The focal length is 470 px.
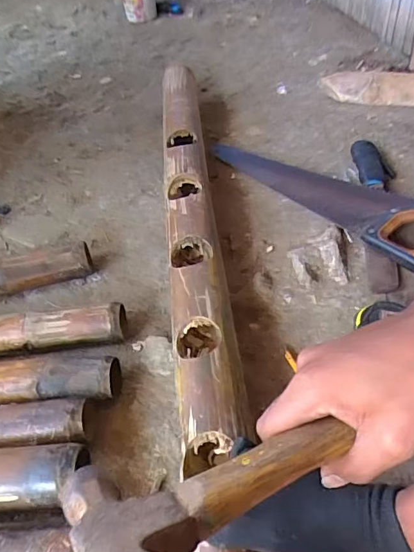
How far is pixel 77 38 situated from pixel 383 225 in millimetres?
1328

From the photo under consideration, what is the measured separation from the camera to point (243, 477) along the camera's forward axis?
0.773 ft

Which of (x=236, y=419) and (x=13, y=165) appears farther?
(x=13, y=165)

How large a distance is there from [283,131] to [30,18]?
4.456ft

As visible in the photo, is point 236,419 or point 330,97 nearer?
point 236,419

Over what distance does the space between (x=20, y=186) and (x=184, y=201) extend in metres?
0.412

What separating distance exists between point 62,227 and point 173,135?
266mm

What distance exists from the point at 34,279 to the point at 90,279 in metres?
0.084

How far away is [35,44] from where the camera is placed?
5.093ft

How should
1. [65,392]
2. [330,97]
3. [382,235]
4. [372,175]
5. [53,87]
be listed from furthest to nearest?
1. [53,87]
2. [330,97]
3. [372,175]
4. [382,235]
5. [65,392]

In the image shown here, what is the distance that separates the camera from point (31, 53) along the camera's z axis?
150.7cm

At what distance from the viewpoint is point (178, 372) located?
20.69 inches

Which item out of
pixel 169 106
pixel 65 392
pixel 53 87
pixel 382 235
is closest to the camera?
pixel 65 392

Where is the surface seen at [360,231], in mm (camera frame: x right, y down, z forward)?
(245, -70, 737)

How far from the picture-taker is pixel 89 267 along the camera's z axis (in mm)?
737

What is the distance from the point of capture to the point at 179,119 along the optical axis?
36.30 inches

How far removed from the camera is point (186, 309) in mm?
575

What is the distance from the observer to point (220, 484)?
0.765 ft

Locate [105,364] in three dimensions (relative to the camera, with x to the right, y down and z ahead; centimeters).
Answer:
(-12.1, 10.6, 56.4)

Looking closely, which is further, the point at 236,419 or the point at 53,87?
the point at 53,87

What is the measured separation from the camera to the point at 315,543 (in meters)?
0.374

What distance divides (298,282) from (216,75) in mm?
788

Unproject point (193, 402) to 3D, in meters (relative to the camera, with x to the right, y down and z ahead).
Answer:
(-0.014, 0.132, 0.488)
